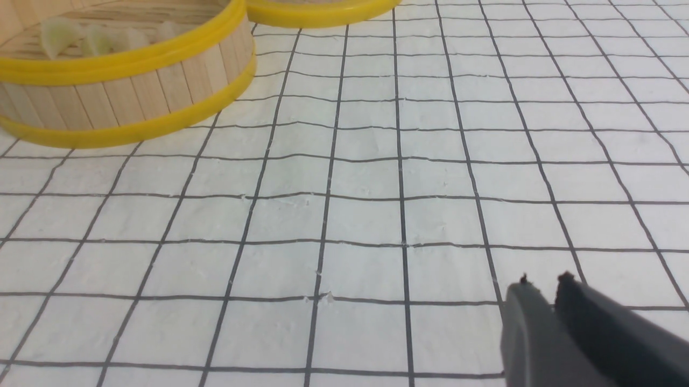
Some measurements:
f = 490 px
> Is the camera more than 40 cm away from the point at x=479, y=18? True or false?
True.
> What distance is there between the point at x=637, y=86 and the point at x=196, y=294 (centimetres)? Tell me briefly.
The point at x=637, y=86 and the point at x=196, y=294 sit about 39.2 cm from each other.
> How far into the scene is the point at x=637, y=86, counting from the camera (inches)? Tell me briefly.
The depth of the point at x=637, y=86 is 16.6 in.
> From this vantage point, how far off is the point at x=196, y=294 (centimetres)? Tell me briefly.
Relative to the camera, the point at x=196, y=294 sits at a depth of 27.0 cm.
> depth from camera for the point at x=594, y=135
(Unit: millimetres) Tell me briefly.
The point at x=594, y=135 has a depth from the camera of 370 mm.
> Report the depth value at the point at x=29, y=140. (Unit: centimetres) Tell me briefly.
Looking through the camera, the point at x=29, y=140 is about 38.1 cm away.
